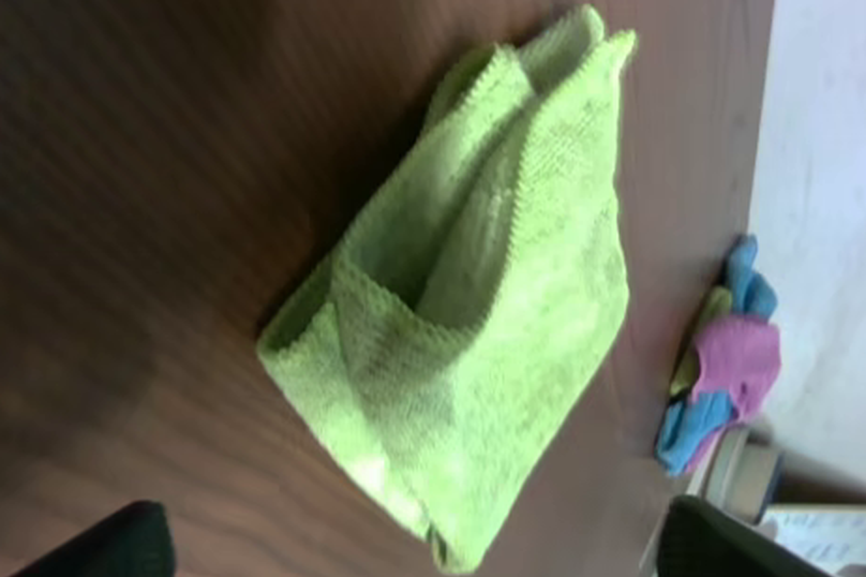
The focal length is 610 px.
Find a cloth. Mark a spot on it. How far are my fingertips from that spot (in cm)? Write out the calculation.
Where the fingertips would meet: at (398, 528), depth ≈ 9.5 cm
Cloth: at (433, 345), depth ≈ 12.0 cm
Forward = object depth - fingertip depth = 12.0 - 9.5 = 2.5 cm
Right of the fingertips ≈ 0.7 cm
Down from the fingertips ≈ -2.7 cm
Straight-line distance = √(forward² + right² + down²) = √(2.5² + 0.7² + (-2.7)²) = 3.7 cm
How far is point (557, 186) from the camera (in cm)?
17.2
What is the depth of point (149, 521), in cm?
9.1
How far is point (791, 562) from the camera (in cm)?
6.8
